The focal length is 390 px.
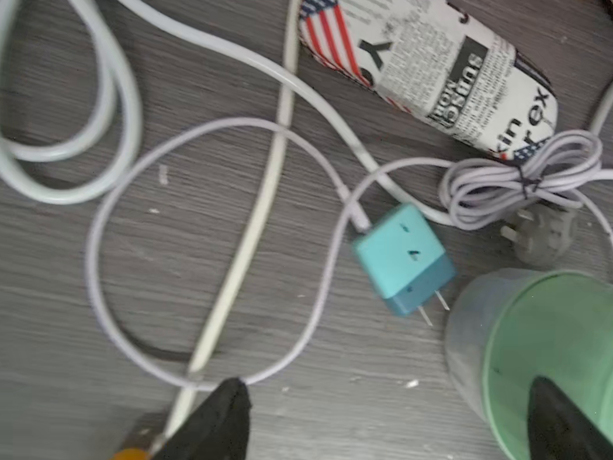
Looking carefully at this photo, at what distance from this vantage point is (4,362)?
0.217 m

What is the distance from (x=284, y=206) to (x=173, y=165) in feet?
0.198

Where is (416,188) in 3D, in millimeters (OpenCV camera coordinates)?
(68, -24, 228)

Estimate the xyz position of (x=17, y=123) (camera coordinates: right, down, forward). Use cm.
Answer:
(-13.6, -5.0, 21.5)

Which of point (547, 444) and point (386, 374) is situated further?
point (386, 374)

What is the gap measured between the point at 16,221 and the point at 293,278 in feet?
0.435

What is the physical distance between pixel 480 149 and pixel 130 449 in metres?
0.228

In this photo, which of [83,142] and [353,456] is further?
[353,456]

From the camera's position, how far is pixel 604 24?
24.0 centimetres

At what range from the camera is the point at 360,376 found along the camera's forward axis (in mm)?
230

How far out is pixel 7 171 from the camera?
0.206 m

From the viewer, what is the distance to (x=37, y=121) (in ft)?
0.707

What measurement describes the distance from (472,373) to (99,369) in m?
0.180

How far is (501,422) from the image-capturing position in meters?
0.163

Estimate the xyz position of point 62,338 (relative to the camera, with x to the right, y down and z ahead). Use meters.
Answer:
(-0.112, 0.046, 0.218)

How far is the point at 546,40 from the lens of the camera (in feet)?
0.776

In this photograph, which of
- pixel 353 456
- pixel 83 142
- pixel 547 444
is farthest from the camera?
pixel 353 456

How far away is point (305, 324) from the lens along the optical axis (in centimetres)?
22.7

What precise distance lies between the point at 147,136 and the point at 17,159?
57 mm

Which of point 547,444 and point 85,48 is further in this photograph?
point 85,48

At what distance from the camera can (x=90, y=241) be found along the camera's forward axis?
0.712 feet

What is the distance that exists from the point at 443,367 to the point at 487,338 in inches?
2.70

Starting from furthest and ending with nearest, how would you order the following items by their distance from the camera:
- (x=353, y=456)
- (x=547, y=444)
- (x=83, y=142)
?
(x=353, y=456) → (x=83, y=142) → (x=547, y=444)
